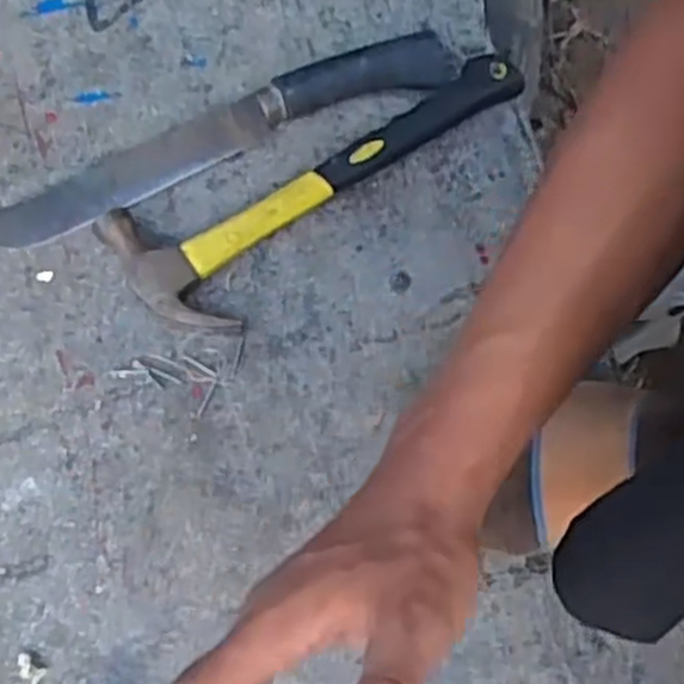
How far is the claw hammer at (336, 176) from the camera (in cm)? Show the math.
Edges: (122, 263), (524, 89)
True size across the view ≈ 26.1 cm
Size in pixels = √((524 − 122)² + (263 − 89)²) = 438 px
Focal length ≈ 920 px
Depth = focal length × true size ÷ size in pixels = 920 × 26.1 ÷ 438 = 54.8 cm
